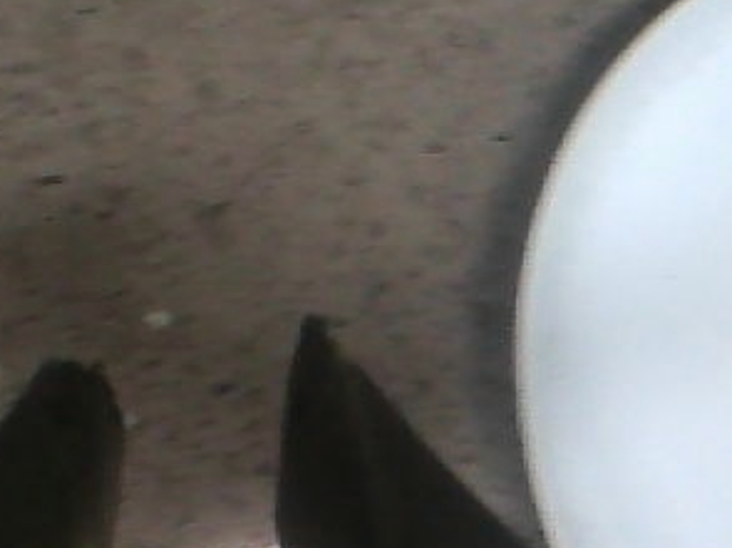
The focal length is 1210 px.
Question: If you measured straight from the surface at column 313, row 105 to the surface at column 125, row 169 with a ruler, what would you get, in centimetres?
Answer: approx 3.9 cm

Question: how far between the surface at column 569, row 199 and the surface at column 616, row 405
[centimetres]
Answer: Roughly 4.3 cm.

Question: Say whether the surface at column 313, row 105 is located less than 20 cm from the camera that shot this.
Answer: No

